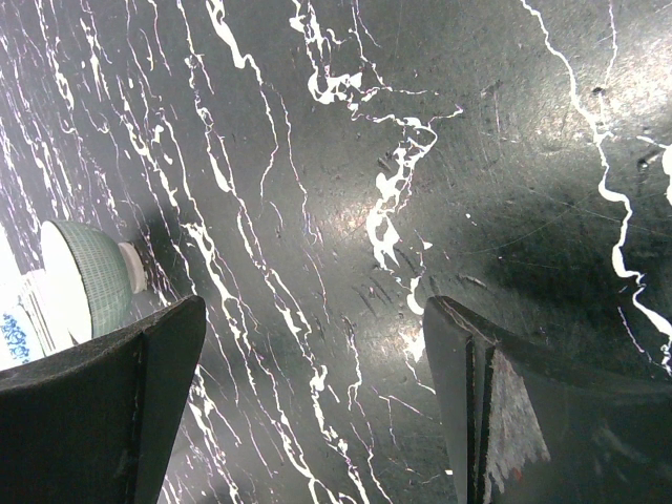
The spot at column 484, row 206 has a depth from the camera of fifteen centimetres.
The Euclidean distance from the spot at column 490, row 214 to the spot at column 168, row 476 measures fifty-one centimetres.
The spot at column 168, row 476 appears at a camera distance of forty-nine centimetres.
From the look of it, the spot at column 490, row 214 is fifteen centimetres from the camera.
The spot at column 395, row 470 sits twenty-two centimetres from the camera.
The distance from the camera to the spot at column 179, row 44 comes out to twenty-five centimetres.
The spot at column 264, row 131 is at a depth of twenty-two centimetres.
